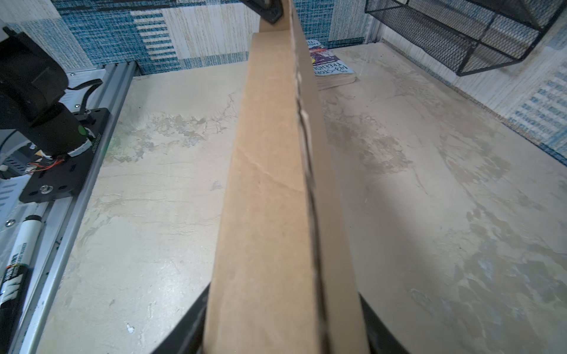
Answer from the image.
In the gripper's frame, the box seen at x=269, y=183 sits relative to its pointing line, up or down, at 4.5 centimetres up.
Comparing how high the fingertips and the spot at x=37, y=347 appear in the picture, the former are higher.
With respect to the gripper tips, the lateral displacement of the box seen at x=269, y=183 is 0.3 centimetres left.
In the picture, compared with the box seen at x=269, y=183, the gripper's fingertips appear lower.
